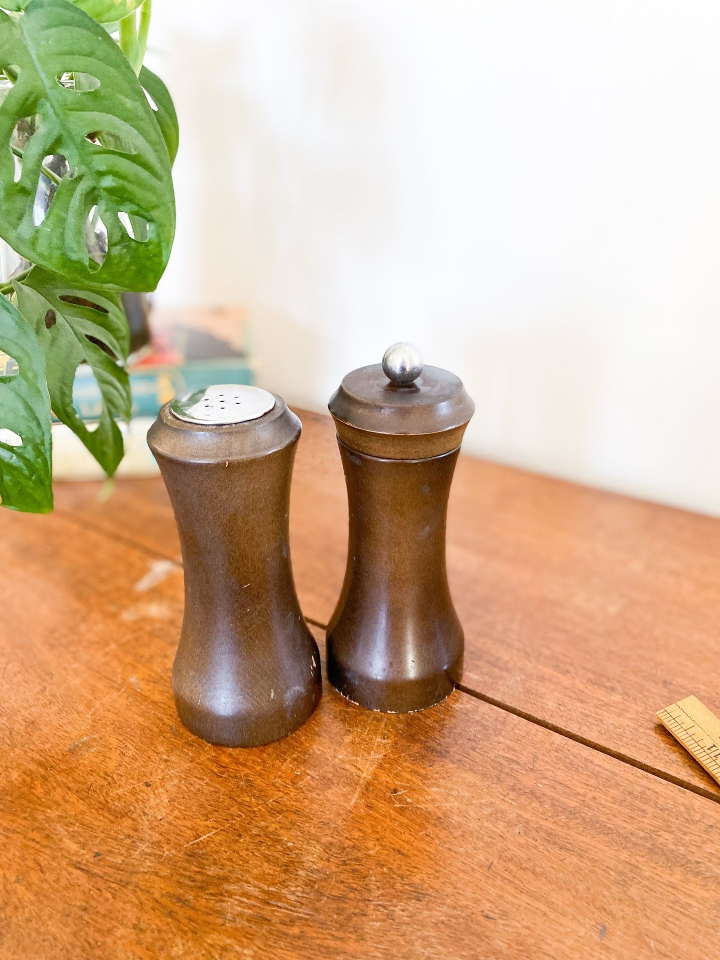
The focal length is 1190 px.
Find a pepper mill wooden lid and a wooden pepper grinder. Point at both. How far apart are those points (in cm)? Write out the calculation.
Pepper mill wooden lid: pixel (401, 408), depth ≈ 42.0 cm
Wooden pepper grinder: pixel (396, 534), depth ≈ 44.7 cm
Offset across the image ≈ 4.6 cm
Depth offset = 44.7 − 42.0 = 2.7 cm
Total distance = √(offset across the image² + depth offset²) = √(4.6² + 2.7²) = 5.3 cm
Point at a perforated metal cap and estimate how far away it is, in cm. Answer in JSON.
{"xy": [222, 404], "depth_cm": 42.5}
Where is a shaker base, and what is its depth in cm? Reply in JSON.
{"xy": [246, 724], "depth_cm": 44.9}
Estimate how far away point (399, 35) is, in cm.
61.9
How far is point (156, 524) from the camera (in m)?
0.620
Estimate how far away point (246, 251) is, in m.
0.740
